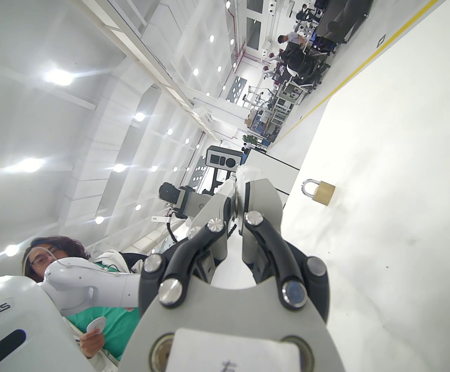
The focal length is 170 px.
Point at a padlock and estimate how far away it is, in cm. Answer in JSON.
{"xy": [324, 191], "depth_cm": 34.0}
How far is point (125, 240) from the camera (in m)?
5.28
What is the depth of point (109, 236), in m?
4.61
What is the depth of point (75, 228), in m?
3.51
